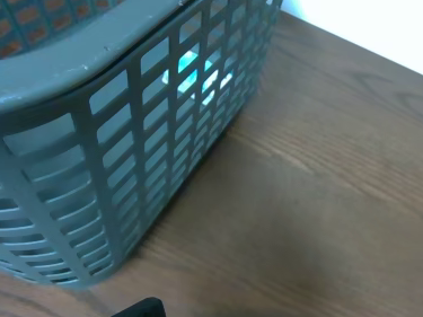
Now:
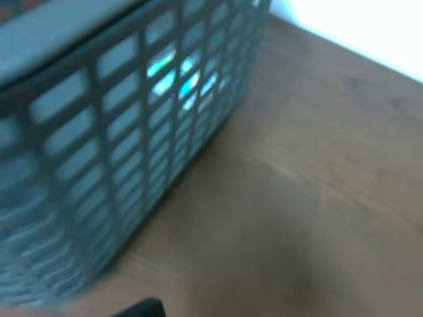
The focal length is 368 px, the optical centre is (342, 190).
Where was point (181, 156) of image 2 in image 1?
[199, 147]
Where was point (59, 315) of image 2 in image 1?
[91, 294]
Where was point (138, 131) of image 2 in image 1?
[166, 123]
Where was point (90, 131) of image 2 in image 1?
[130, 123]
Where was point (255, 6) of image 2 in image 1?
[268, 5]
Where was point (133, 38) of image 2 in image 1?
[168, 40]
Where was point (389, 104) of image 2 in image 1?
[395, 98]
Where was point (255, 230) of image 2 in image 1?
[268, 218]
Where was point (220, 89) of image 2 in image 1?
[235, 84]
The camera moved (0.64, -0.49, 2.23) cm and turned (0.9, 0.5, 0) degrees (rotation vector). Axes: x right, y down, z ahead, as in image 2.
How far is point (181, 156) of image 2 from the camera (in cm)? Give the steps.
Match in image 1: (199, 147)
Lens distortion: small
With the camera's turn undone = (199, 147) rotated by (-0.9, -0.5, 0) degrees = (196, 153)
Shift in x = 196 − 181 = 15 px
Pixels from centre = 196 − 342 = -146 px
Depth = (focal length × move right − pixels from centre × move ahead) ÷ shift = (368 × 0.64 − (-146) × 2.23) ÷ 15 = (235.52 − (-325.58)) ÷ 15 = 561.1 ÷ 15 = 37.4 cm
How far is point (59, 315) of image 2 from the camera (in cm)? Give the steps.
Match in image 1: (91, 294)
Lens distortion: too large to triangulate
Estimated depth ≈ 30.5 cm
